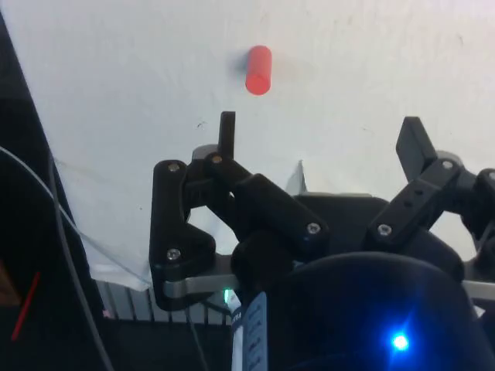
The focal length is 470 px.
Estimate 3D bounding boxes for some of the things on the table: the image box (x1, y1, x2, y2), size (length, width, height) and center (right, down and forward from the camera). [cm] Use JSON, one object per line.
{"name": "red cylinder", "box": [245, 46, 271, 95], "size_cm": [2.6, 2.6, 5.9], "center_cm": [1.3, -13.7, 55.6]}

